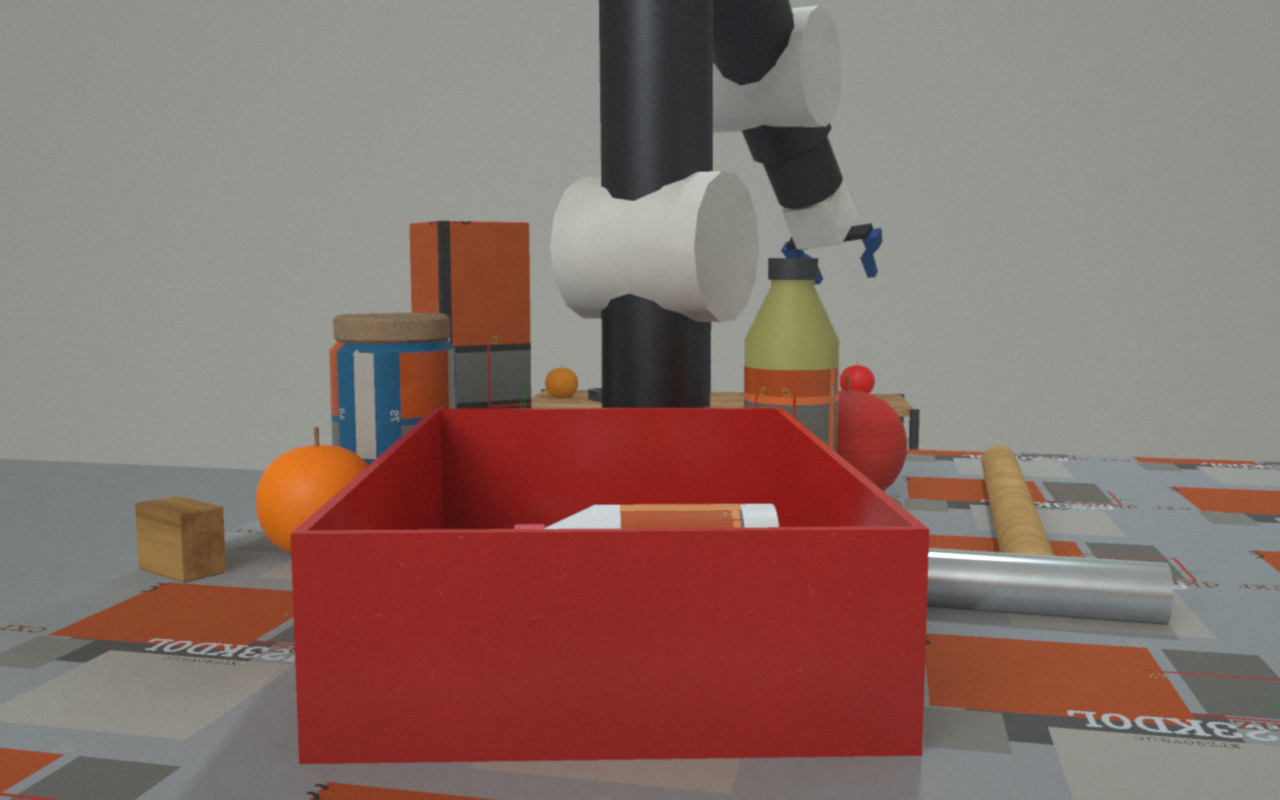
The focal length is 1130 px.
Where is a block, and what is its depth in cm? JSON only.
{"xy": [180, 538], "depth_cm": 55.8}
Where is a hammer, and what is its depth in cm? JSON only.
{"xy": [1037, 569], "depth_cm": 50.3}
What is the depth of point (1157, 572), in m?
0.492
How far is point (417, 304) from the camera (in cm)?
85.4
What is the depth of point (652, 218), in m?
0.725
